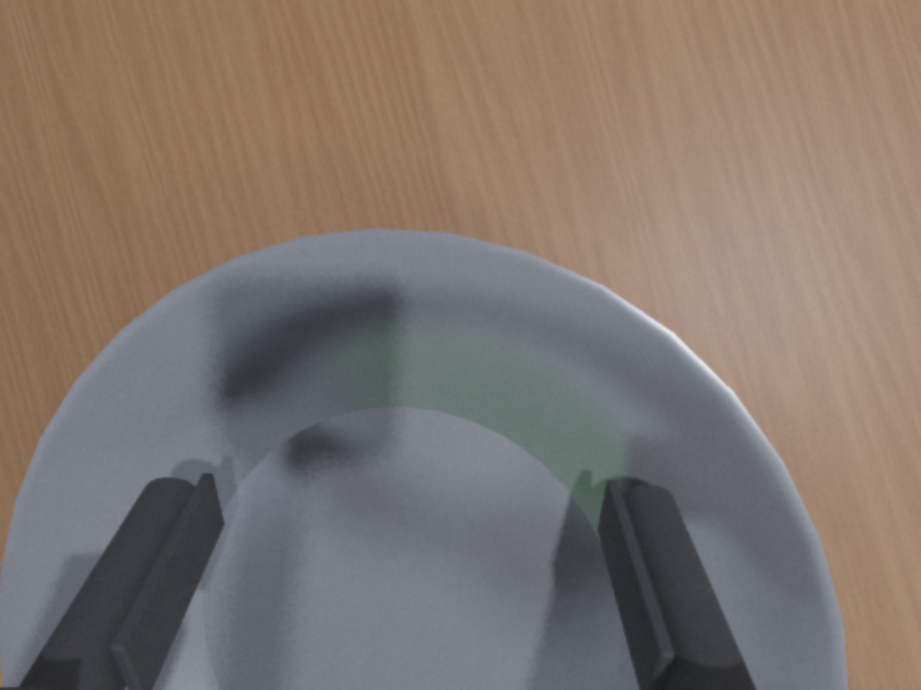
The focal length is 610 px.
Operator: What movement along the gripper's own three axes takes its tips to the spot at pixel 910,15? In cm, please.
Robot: right by 11.1, up by 9.1 and forward by 5.7
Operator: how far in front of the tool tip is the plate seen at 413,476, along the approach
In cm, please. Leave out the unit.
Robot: 1.8
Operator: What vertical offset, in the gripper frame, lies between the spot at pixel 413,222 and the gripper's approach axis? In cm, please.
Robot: up by 4.5
